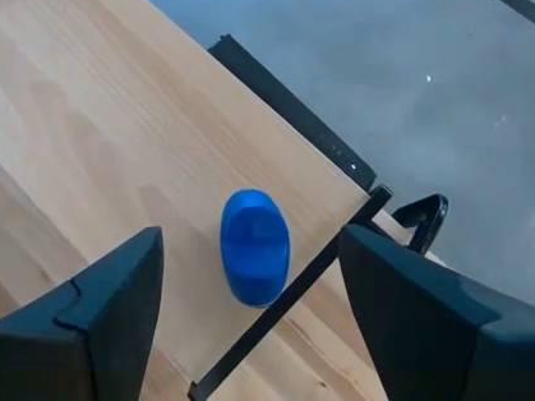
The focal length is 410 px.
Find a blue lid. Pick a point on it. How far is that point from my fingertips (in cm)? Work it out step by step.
Where the fingertips would meet: at (258, 242), depth ≈ 10.9 cm
Blue lid: at (254, 235), depth ≈ 23.7 cm
Ahead = object depth − fingertip depth = 23.7 − 10.9 = 12.8 cm
Right of the fingertips ≈ 1.0 cm
Down from the fingertips ≈ 1.8 cm
Distance = √(ahead² + right² + down²) = √(12.8² + 1.0² + 1.8²) = 13.0 cm
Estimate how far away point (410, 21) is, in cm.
153.1
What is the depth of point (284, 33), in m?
1.52
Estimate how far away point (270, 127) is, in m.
0.35
